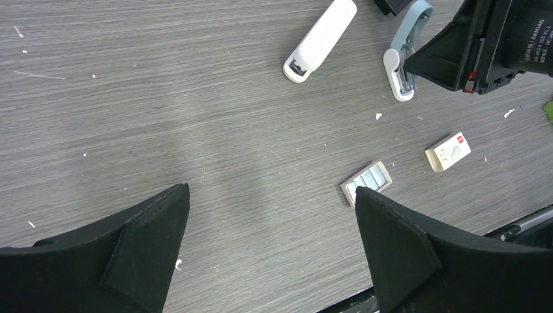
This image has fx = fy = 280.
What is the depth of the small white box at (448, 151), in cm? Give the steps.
Real size ≈ 5.7 cm
Edge pixels: (430, 163), (466, 141)
Size in the image = √((466 − 430)² + (163 − 141)²) = 42 px
Depth = focal length × real size ÷ size in the image = 280 × 5.7 ÷ 42 = 38.0 cm
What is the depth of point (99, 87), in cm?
25.7
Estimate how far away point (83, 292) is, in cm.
6.8
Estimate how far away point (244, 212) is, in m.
0.287
